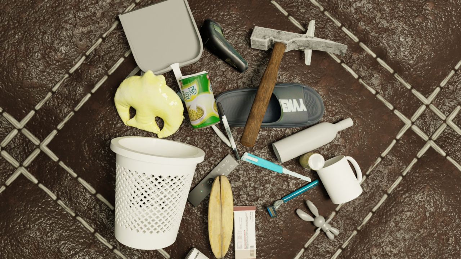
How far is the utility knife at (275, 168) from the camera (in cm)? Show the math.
Opposite edges: (241, 155), (311, 180)
Real size across the line of sight: about 17.8 cm
Size in pixels = sqrt((311 - 241)^2 + (180 - 155)^2) = 74 px
Focal length: about 330 px
Distance = focal length * real size / size in pixels = 330 * 17.8 / 74 = 79.4 cm
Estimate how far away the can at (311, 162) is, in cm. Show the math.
Opposite edges: (299, 161), (324, 161)
Real size across the line of sight: about 5.9 cm
Size in pixels = 324 - 299 = 25 px
Distance = focal length * real size / size in pixels = 330 * 5.9 / 25 = 77.9 cm
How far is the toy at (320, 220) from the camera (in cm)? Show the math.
Opposite edges: (306, 200), (338, 234)
Real size across the line of sight: about 11.3 cm
Size in pixels = sqrt((338 - 306)^2 + (234 - 200)^2) = 47 px
Distance = focal length * real size / size in pixels = 330 * 11.3 / 47 = 79.3 cm
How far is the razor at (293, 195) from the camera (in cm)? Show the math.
Opposite edges: (268, 213), (317, 179)
Real size across the line of sight: about 14.3 cm
Size in pixels = sqrt((317 - 268)^2 + (213 - 179)^2) = 60 px
Distance = focal length * real size / size in pixels = 330 * 14.3 / 60 = 78.7 cm
